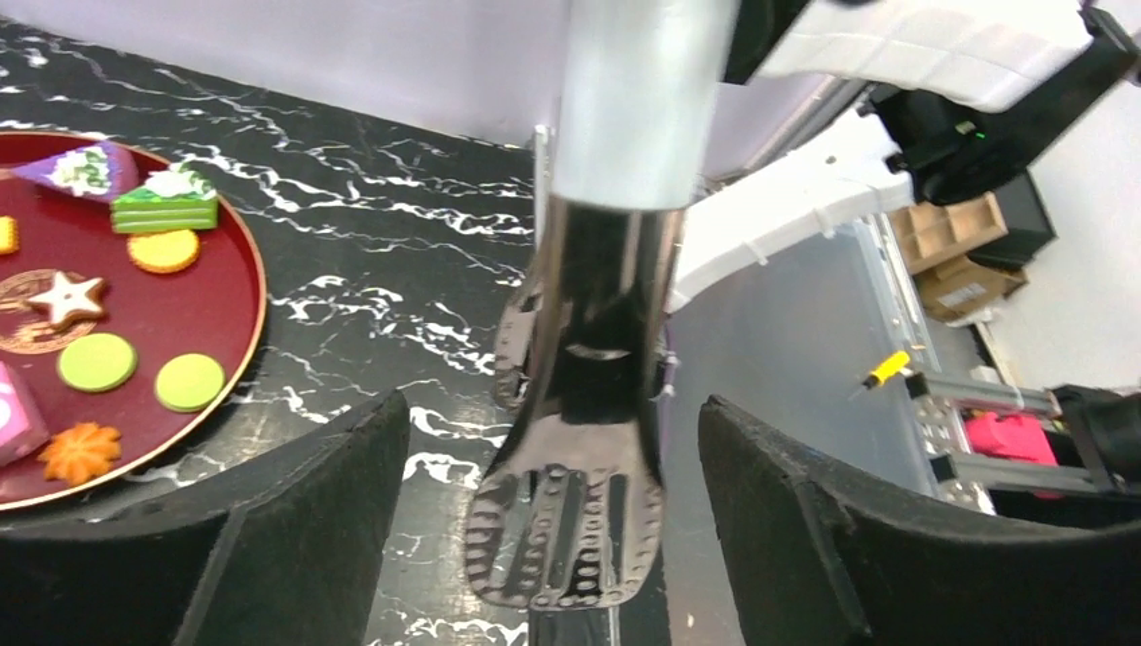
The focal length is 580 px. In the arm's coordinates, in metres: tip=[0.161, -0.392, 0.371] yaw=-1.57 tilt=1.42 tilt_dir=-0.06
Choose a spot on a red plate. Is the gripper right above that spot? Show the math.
Red plate: at (183, 312)
Spot straight below the gripper: (383, 572)
Offset right in the picture ≈ -0.185 m
Offset up in the picture ≈ 0.182 m
Picture right, in the arm's axes = (cos(yaw), sin(yaw)) = (cos(-1.57), sin(-1.57)) = (0.001, -1.000)
Picture up, in the arm's axes = (-sin(yaw), cos(yaw)) = (1.000, 0.001)
Move = offset right × picture right + offset up × picture up = -0.185 × (0.001, -1.000) + 0.182 × (1.000, 0.001) = (0.182, 0.185) m
Goal = tip + move = (0.161, -0.392) + (0.182, 0.185) = (0.343, -0.207) m
Length of the move = √(0.182² + 0.185²) = 0.260 m
Lined up (within 0.02 m)? 0.260 ≥ 0.02, so no
